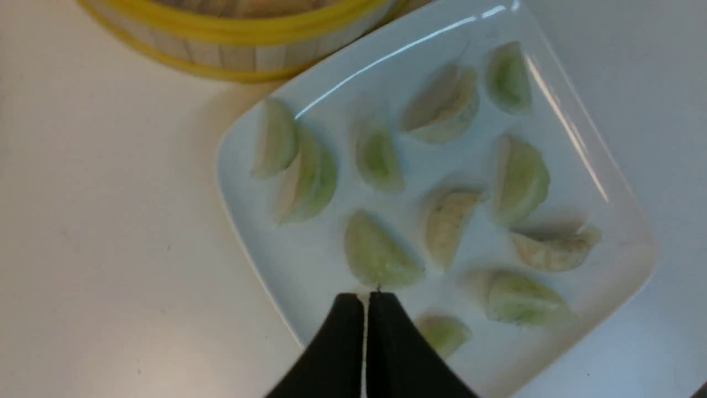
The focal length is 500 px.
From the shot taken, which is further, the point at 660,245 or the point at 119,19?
the point at 660,245

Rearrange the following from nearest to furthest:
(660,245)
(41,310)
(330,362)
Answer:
(330,362)
(41,310)
(660,245)

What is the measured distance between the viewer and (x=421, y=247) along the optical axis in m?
0.33

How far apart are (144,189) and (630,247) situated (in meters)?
0.32

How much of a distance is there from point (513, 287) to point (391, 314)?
0.816 feet

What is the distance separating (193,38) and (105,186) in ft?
0.36

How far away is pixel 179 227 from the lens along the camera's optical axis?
0.31m

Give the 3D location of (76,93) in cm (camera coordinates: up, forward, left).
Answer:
(6.8, 30.3, 16.9)

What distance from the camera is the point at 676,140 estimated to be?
1.232 feet

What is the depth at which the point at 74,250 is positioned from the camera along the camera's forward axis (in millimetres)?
296

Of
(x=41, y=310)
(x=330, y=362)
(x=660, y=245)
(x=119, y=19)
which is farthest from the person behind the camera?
(x=660, y=245)

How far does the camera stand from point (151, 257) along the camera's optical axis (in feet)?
0.99

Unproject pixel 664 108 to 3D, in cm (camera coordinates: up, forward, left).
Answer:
(7.3, 37.6, -23.1)

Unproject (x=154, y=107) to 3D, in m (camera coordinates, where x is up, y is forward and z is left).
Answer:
(0.061, 0.310, 0.125)

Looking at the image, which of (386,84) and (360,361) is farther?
(386,84)

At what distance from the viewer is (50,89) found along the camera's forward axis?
301 millimetres

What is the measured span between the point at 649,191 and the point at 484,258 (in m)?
0.14

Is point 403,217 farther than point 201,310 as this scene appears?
Yes

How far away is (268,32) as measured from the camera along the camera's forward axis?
266 millimetres

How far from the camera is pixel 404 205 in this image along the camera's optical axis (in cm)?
32.9

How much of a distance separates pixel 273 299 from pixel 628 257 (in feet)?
0.80

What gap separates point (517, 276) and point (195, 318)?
21.0 centimetres

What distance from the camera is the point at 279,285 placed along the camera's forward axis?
0.994 ft
